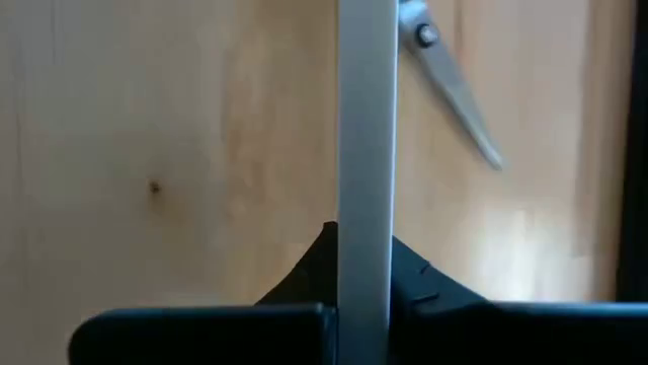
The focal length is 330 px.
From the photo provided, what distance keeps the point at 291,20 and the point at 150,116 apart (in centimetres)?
6.4

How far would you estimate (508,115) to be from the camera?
186mm

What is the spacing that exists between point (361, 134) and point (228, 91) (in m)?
0.078

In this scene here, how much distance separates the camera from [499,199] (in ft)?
0.618

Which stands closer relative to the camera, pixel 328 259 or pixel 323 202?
pixel 328 259

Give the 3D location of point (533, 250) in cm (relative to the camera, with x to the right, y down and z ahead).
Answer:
(13.2, 4.2, 20.4)

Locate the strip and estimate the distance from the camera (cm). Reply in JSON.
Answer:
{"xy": [366, 121], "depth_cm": 5.8}

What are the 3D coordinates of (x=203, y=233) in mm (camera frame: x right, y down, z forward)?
(-43, 18, 118)

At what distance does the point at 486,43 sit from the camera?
17.4 cm

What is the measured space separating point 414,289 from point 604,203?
250mm

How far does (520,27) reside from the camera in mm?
185

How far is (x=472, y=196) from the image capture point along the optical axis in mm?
179

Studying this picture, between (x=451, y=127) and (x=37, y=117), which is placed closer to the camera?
(x=37, y=117)

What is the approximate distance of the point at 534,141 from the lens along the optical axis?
19.7 centimetres

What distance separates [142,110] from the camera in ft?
0.353

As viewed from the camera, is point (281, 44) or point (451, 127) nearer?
point (281, 44)

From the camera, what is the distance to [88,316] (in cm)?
10.5

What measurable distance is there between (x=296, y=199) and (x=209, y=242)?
0.037m
